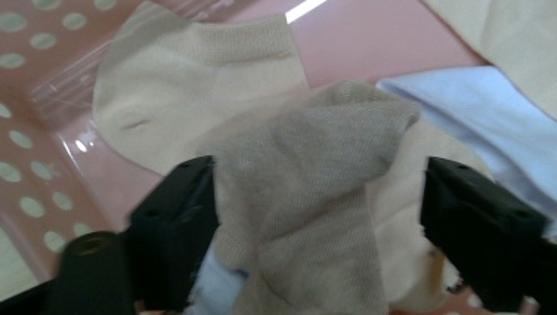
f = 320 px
Input: Now find how far the cream sock located at 201,95 is from the surface at 556,218. In inches, please. Just the number.
Output: 6.3
Input: Find the depth of the light blue cloth located at 511,147. In inches, please. Just the number.
Output: 4.9
Input: depth from camera for the cream sock located at 201,95
In inches, please. Just the number.
Output: 6.0
Input: which is nearer, the surface at 303,274 or the surface at 6,295
Output: surface at 303,274
Input: Find the distance between the grey-tan sock located at 312,206 and the camera. In inches, please. Just the number.
Output: 4.2
Input: By how much does the camera's distance to the surface at 436,136 exceed its distance to the surface at 407,111? In inches, please. Just the number.
Output: 1.6
Input: Give me the depth of the surface at 229,156. In inches, please. Just the number.
Output: 4.8
